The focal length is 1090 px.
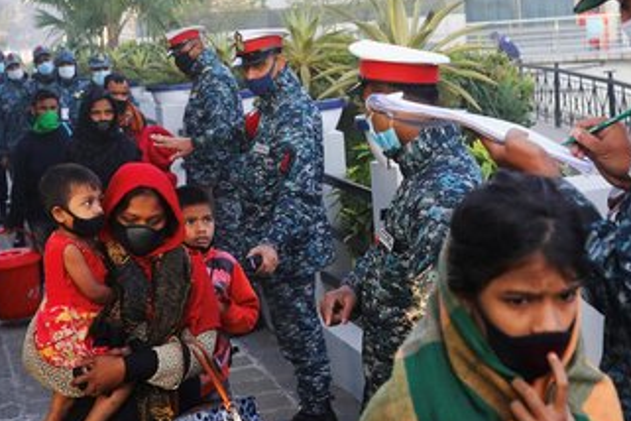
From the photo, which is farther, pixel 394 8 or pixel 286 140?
pixel 394 8

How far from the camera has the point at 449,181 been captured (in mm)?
3051

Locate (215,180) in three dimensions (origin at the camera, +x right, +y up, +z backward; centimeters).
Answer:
(-65, 20, -707)

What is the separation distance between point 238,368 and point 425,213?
3849 mm

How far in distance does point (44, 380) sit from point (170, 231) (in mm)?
545

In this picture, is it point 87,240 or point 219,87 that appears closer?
point 87,240

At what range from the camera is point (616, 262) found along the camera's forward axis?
6.46ft

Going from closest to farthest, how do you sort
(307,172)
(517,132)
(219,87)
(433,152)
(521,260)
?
(521,260) < (517,132) < (433,152) < (307,172) < (219,87)

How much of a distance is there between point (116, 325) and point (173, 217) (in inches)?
13.8

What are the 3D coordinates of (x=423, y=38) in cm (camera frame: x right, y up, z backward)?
(101, 161, -1008)

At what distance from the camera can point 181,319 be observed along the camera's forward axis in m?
3.24

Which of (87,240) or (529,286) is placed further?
(87,240)

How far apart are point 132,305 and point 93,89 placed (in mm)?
4274

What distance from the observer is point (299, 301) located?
538 centimetres

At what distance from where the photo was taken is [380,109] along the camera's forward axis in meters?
3.31

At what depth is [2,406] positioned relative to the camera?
20.5 feet

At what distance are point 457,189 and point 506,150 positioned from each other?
2.24ft

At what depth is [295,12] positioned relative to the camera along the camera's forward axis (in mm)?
10947

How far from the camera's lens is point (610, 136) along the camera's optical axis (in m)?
2.46

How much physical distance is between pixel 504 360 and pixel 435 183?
137 centimetres

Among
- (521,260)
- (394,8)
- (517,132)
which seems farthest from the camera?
(394,8)

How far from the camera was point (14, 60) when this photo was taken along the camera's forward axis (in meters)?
12.0

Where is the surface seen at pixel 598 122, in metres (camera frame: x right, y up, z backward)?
(0.67, 0.21, -2.53)
